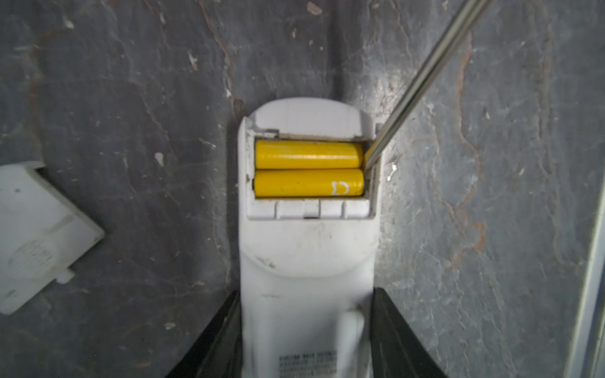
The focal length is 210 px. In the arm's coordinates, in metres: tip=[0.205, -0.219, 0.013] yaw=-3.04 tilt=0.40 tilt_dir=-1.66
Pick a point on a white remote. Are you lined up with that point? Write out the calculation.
White remote: pixel (308, 255)
Where the gripper would land: (304, 305)
Error right in the image ≈ 0.000 m
Error up in the image ≈ 0.026 m
Image right, in the arm's axes = (cos(yaw), sin(yaw)) = (cos(-3.04), sin(-3.04)) = (-0.995, -0.101)
Image up, in the arm's axes = (-sin(yaw), cos(yaw)) = (0.101, -0.995)
Move = error right × image right + error up × image up = 0.000 × (-0.995, -0.101) + 0.026 × (0.101, -0.995) = (0.003, -0.026) m
Goal = tip + move = (0.205, -0.219) + (0.003, -0.026) = (0.208, -0.245) m
Length of the move = √(0.003² + (-0.026)²) = 0.026 m
Lined up (within 0.02 m)? 0.026 ≥ 0.02, so no
